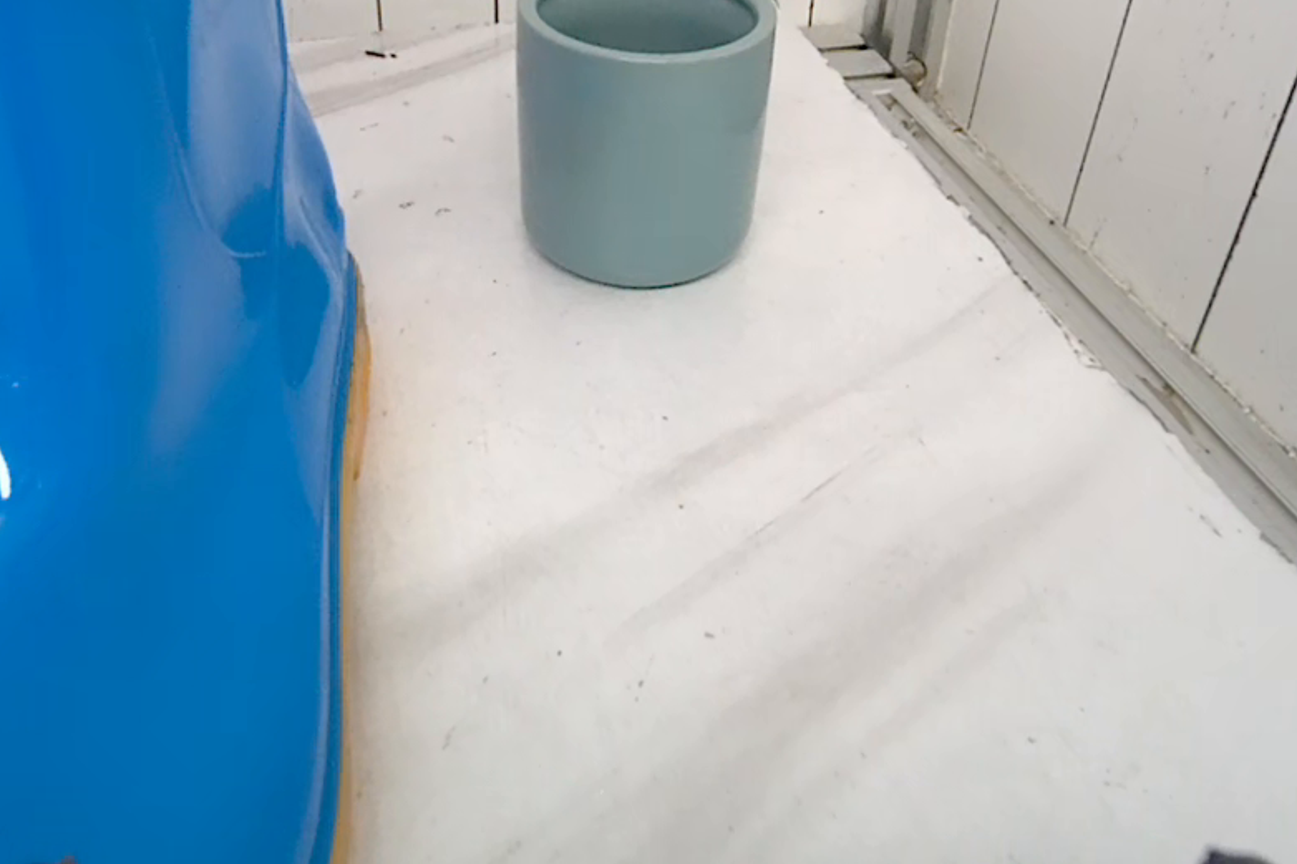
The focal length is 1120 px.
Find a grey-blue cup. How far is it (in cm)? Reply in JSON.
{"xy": [632, 118], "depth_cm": 30.8}
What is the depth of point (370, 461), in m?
0.280
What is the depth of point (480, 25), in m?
0.504
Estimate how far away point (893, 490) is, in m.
0.282
